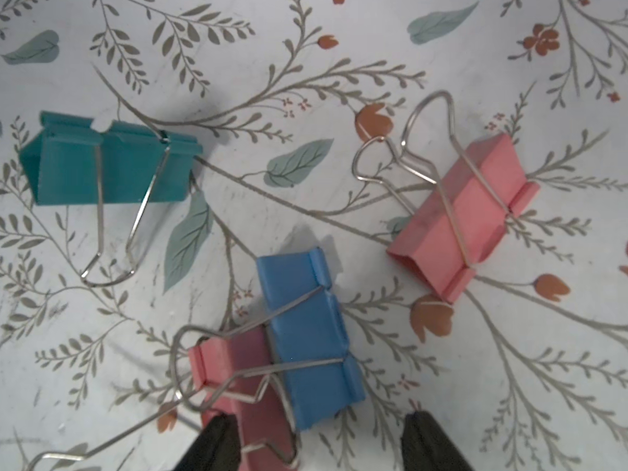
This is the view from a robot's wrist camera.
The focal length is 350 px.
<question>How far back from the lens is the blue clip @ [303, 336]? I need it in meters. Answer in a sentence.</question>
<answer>From the lens, the blue clip @ [303, 336] is about 0.114 m away.</answer>
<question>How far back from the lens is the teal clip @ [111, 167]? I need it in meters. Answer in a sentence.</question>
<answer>From the lens, the teal clip @ [111, 167] is about 0.117 m away.</answer>
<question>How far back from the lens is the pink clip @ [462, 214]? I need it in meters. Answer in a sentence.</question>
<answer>From the lens, the pink clip @ [462, 214] is about 0.118 m away.</answer>
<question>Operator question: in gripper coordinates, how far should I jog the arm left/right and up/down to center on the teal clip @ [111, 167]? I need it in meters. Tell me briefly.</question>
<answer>The gripper should go 0.068 m left and 0.053 m up.</answer>
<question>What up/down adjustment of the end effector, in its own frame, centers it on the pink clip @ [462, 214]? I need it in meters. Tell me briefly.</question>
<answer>Move 0.039 m up.</answer>
